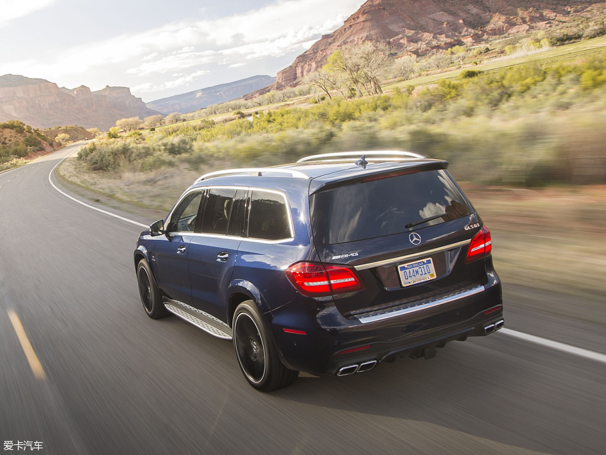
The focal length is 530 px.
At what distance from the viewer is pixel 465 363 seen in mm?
4168

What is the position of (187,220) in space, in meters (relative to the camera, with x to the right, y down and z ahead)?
(-1.18, -0.07, 5.41)

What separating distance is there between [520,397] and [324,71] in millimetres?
57330

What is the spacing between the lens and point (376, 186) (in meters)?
3.60

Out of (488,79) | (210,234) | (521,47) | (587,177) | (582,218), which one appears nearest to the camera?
(210,234)

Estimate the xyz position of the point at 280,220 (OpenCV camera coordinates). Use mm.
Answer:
(-160, -53, 3785)

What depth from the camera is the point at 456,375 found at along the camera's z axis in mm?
3980

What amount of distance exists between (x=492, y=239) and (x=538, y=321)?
326 cm

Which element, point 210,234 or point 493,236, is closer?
point 210,234

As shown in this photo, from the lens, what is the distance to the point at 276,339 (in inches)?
143

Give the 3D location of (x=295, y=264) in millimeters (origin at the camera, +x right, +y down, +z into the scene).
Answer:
(-50, 241, 3471)

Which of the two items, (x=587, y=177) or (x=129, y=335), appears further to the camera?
(x=587, y=177)

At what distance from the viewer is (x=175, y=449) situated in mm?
3406

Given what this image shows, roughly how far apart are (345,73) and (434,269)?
54.0 meters

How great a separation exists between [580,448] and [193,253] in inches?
131

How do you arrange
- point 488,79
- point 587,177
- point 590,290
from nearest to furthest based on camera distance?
point 590,290
point 587,177
point 488,79

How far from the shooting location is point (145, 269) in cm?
620

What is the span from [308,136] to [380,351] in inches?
531

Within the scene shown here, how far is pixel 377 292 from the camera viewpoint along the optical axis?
134 inches

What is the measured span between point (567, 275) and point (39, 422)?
5.58m

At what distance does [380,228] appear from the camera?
3.48 meters

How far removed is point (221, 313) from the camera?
4.46m
